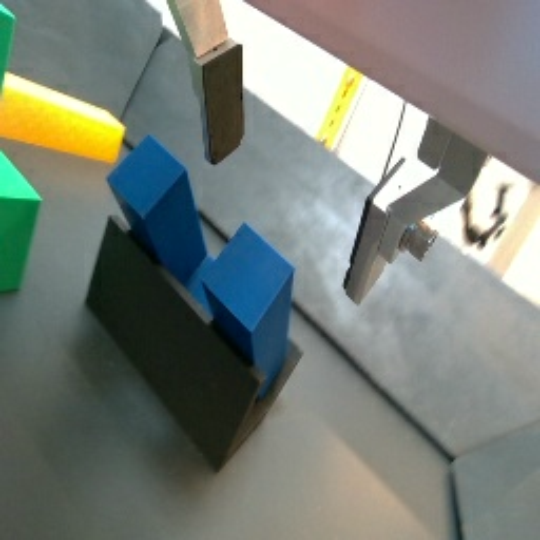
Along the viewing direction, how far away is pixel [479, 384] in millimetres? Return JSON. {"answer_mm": 363}
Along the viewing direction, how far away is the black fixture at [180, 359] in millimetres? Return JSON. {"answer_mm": 180}
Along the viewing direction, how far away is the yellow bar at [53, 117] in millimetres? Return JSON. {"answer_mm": 339}
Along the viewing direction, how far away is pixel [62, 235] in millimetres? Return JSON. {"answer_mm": 251}
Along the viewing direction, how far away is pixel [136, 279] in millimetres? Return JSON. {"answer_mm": 191}
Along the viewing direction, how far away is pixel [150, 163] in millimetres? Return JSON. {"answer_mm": 172}
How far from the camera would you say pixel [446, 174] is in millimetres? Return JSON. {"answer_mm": 88}
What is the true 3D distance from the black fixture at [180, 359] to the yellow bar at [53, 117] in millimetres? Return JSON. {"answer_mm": 282}
